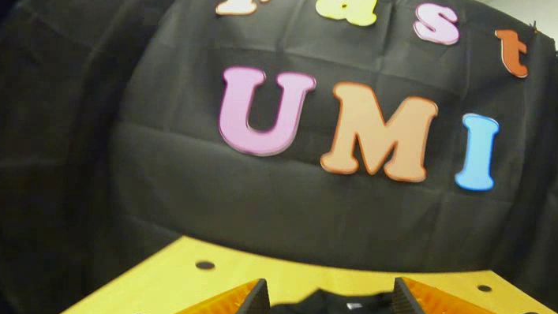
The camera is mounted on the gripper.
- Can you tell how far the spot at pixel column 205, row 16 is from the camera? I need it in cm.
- I'd say 78.2cm.
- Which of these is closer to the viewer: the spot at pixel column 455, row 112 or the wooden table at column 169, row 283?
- The nearer one is the wooden table at column 169, row 283.
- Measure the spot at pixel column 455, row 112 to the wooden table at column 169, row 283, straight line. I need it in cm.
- Estimated: 96.7cm.
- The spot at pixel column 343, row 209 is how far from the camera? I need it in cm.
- Roughly 69.5cm from the viewpoint.
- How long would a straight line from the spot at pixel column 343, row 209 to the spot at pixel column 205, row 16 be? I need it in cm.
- That's roughly 91.4cm.
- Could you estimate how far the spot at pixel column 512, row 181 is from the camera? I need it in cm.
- I'd say 60.3cm.
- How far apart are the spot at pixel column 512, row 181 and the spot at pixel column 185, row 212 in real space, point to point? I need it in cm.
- Somewhere around 114.8cm.
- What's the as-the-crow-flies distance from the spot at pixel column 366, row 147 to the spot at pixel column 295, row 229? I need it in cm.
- Estimated: 34.3cm.
